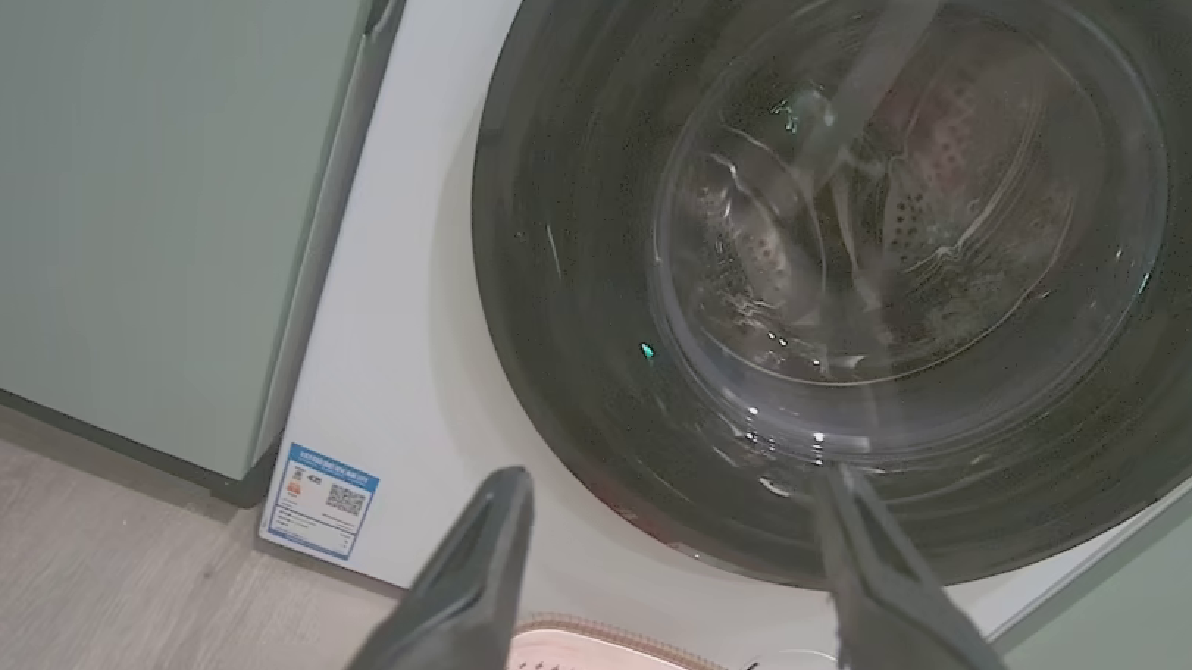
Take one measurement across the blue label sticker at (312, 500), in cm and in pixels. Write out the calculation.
Physical size: about 6.9 cm
Edges: (279, 487), (362, 520)
Size in pixels = sqrt((362 - 279)^2 + (520 - 487)^2) = 89 px
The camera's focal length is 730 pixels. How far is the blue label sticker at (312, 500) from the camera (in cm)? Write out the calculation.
Distance from the camera = focal length * physical size / size in pixels = 730 * 6.9 / 89 = 56.6 cm
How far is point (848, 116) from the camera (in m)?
0.42
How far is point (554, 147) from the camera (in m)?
0.38
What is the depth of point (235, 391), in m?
0.52
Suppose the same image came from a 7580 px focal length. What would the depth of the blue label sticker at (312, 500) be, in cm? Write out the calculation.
Distance from the camera = focal length * physical size / size in pixels = 7580 * 6.9 / 89 = 587.7 cm
